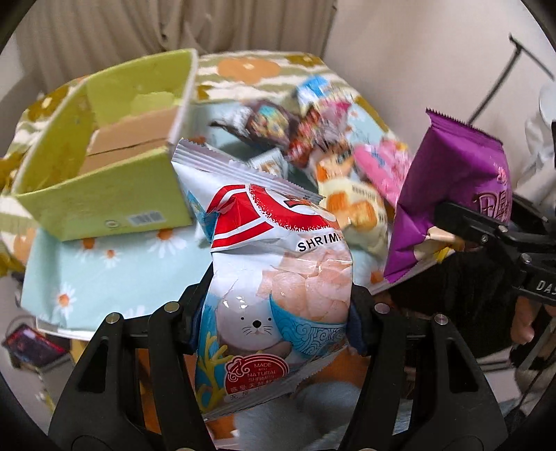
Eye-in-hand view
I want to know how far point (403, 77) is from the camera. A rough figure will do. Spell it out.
sixty-eight centimetres
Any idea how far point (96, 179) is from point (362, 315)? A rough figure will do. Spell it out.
twenty-two centimetres
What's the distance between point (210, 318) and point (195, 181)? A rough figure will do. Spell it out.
six centimetres
